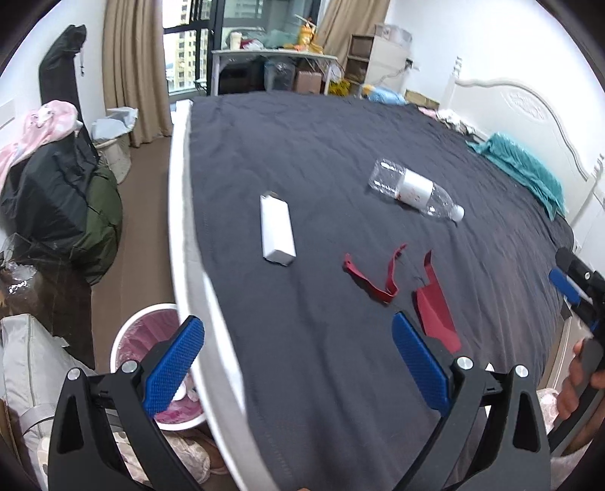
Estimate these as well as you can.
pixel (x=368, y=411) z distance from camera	17.5 cm.
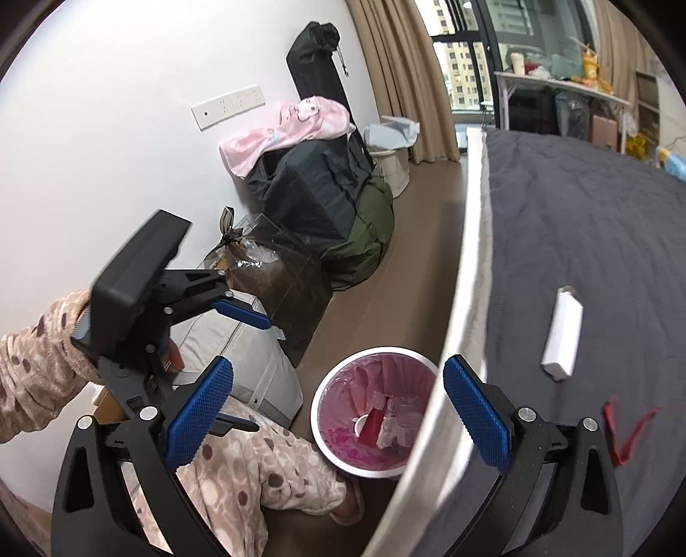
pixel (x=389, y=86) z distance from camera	156.3 cm.
